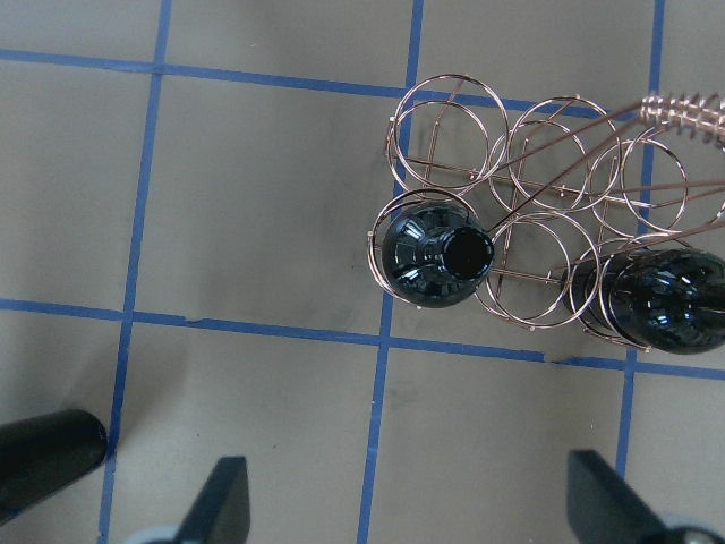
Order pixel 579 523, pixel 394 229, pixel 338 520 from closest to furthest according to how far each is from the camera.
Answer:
pixel 579 523
pixel 394 229
pixel 338 520

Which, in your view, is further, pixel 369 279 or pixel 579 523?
pixel 369 279

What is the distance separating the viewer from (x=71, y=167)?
0.499m

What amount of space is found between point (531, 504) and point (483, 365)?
14.0cm

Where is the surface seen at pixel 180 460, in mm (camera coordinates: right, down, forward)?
(-179, 182, 495)

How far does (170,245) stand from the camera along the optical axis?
499mm

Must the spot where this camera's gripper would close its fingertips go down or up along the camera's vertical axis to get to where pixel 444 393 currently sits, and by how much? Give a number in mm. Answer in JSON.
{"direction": "down", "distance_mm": 59}

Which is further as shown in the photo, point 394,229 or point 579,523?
point 394,229

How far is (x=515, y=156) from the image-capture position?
0.505m

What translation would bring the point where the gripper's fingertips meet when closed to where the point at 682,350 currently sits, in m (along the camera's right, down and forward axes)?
(0.195, -0.006, 0.184)

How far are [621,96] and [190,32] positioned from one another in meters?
0.420

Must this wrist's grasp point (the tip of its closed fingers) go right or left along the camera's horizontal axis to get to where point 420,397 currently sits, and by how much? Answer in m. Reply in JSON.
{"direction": "right", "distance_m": 0.038}

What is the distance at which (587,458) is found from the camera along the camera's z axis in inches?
5.41

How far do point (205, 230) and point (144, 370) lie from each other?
144 millimetres

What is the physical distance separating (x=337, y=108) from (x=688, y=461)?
47.8 centimetres

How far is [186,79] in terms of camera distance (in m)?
0.501

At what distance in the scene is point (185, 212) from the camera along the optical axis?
1.638 ft

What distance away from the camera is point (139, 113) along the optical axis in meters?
0.501

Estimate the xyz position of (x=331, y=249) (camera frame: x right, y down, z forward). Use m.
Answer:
(-0.036, -0.018, 0.500)

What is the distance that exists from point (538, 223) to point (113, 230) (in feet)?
1.327

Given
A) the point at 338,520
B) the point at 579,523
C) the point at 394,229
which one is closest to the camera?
the point at 579,523

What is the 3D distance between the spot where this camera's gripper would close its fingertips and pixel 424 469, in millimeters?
364

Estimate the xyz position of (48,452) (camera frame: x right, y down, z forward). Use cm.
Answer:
(-25.2, 14.5, 40.8)

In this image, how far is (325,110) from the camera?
1.647 ft

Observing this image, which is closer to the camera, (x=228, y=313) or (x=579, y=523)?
(x=579, y=523)

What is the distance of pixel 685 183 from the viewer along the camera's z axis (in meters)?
0.495

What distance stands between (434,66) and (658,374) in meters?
0.366
